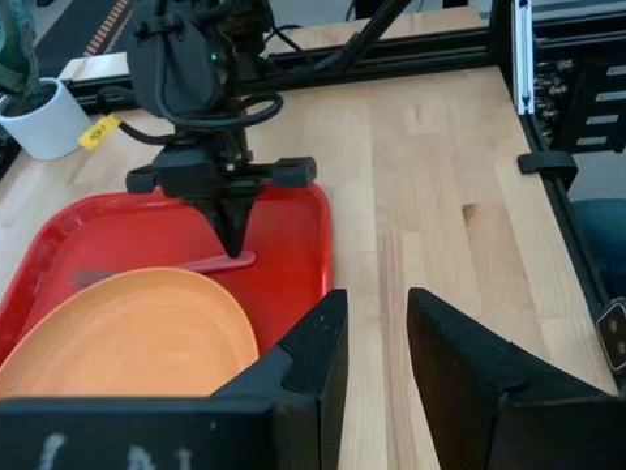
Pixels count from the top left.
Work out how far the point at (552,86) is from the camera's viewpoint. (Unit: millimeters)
Approximately 603mm
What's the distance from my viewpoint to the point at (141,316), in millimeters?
Approximately 433mm
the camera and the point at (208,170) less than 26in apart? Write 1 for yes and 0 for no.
1
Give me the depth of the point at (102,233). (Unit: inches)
Approximately 20.8in
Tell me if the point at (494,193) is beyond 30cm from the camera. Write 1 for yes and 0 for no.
1
